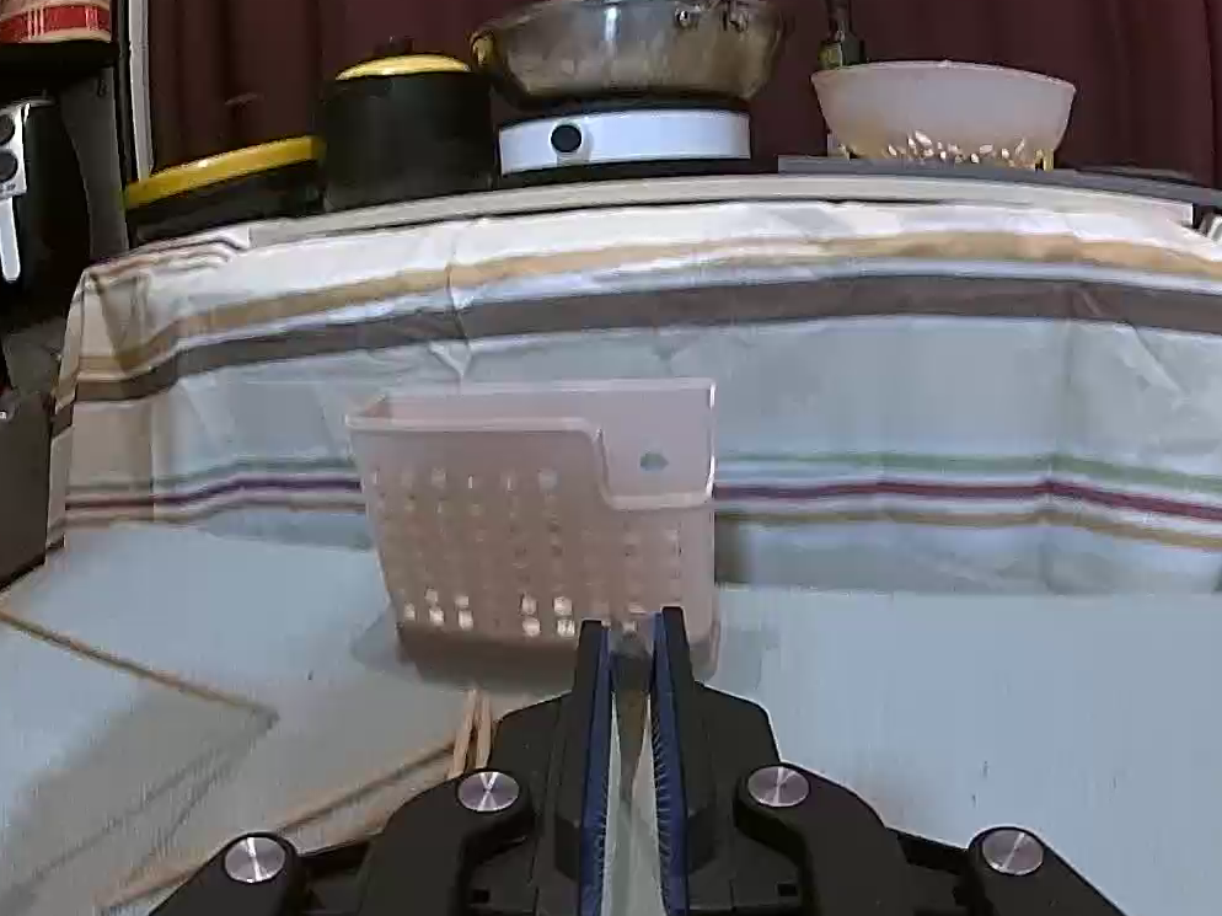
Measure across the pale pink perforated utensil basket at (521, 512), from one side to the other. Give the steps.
Actual size ≈ 14.1 cm
Opposite edges: (530, 386), (537, 645)
Size in the image = √((537 − 530)² + (645 − 386)²) = 259 px
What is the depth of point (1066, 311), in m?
0.44
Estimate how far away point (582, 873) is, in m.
0.07
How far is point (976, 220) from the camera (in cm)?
46.0
